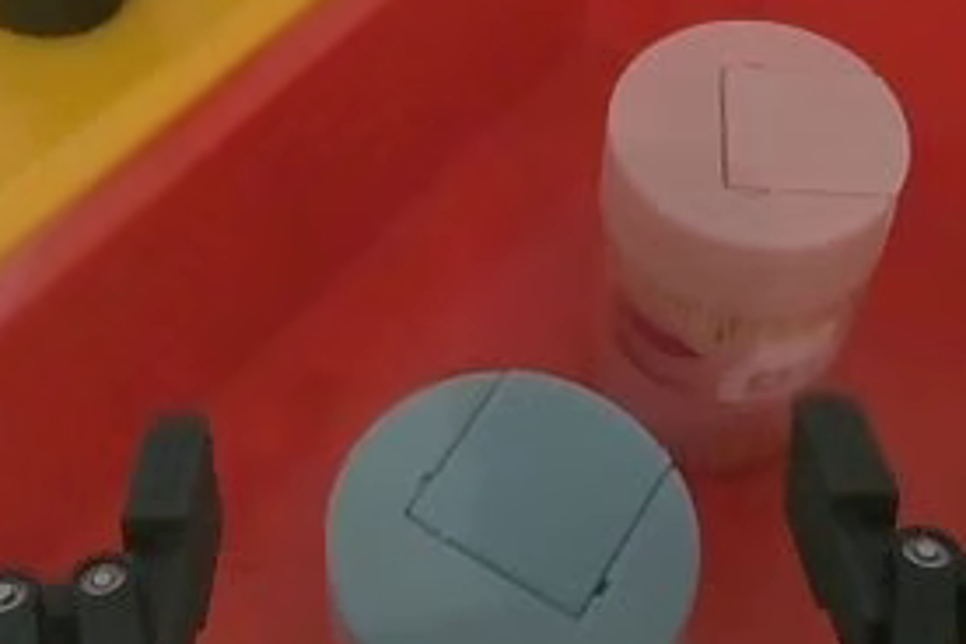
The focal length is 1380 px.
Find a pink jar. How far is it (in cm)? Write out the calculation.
Location: (761, 145)
Edge pixels: (609, 242), (882, 247)
Size in pixels = √((882 - 609)² + (247 - 242)²) = 273 px
Actual size ≈ 4.3 cm
Depth = focal length · actual size / size in pixels = 1380 · 4.3 / 273 = 21.7 cm
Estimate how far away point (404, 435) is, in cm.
18.4
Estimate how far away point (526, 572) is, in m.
0.168
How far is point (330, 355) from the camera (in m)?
0.287
